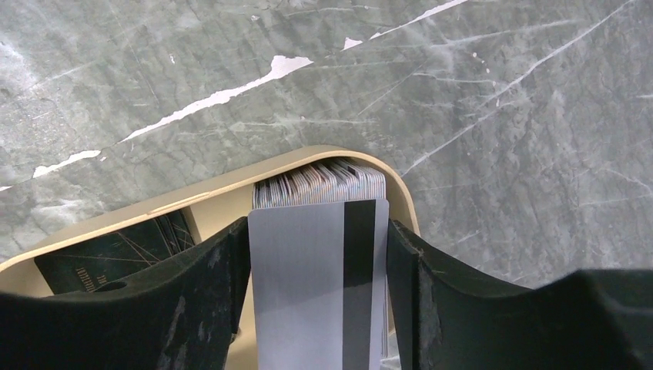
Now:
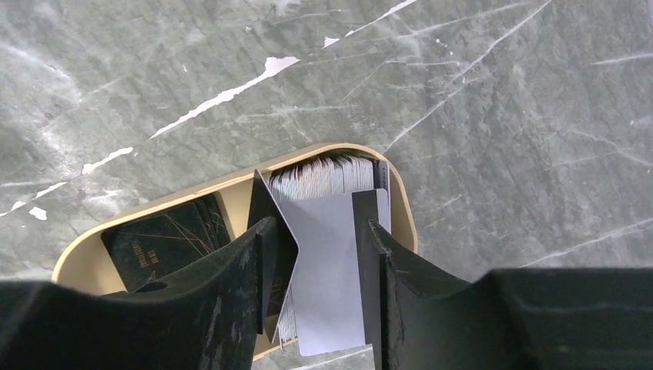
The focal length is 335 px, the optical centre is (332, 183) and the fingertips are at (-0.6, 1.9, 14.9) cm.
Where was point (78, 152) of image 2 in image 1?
[29, 151]
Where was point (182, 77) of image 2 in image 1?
[167, 70]
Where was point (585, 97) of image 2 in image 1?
[624, 133]
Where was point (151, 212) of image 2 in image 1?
[109, 231]
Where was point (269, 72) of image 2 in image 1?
[275, 74]
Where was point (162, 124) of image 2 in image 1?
[139, 125]
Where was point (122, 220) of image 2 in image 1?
[71, 242]
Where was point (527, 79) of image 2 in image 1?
[566, 108]
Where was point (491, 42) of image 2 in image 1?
[533, 62]
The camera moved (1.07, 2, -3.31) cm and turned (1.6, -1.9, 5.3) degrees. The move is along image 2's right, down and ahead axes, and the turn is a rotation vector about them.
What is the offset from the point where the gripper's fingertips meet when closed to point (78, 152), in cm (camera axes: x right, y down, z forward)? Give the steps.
Same point in image 1: (29, 151)
Lens distortion: small
Corrected for the turn = (29, 151) rotated by (-1.6, 1.9, -5.3) degrees = (48, 188)
Shift in y = 188 - 152 = 36 px
Pixels from centre = 188 - 183 = 5 px
Depth = (focal length * move down - pixels from centre * move ahead) / shift = (335 * 2 - 5 * (-3.31)) / 36 = (670 - (-16.55)) / 36 = 686.55 / 36 = 19.1 cm
Right of the camera ≈ -14.7 cm
Down from the camera ≈ -1.8 cm
Offset = (right, down, depth) - fingertips = (-14.7, -1.8, 19.1) - (-0.6, 1.9, 14.9) = (-14.1, -3.7, 4.2) cm
Between the fingers? no
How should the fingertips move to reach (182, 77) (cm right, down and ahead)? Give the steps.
Same point in image 1: (167, 70)
Lens distortion: small
Corrected for the turn = (167, 70) rotated by (-1.6, 1.9, -5.3) degrees = (173, 97)
Shift in y = 97 - 77 = 20 px
Pixels from centre = 97 - 183 = -86 px
Depth = (focal length * move down - pixels from centre * move ahead) / shift = (335 * 2 - (-86) * (-3.31)) / 20 = (670 - 284.66) / 20 = 385.34 / 20 = 19.3 cm
Right of the camera = (x - centre x) * depth / focal length = (182 - 332) * 19.3 / 335 = -8.6 cm
Down from the camera = (y - centre y) * depth / focal length = (77 - 183) * 19.3 / 335 = -6.1 cm
Offset = (right, down, depth) - fingertips = (-8.6, -6.1, 19.3) - (-0.6, 1.9, 14.9) = (-8.0, -8.0, 4.4) cm
Between the fingers? no
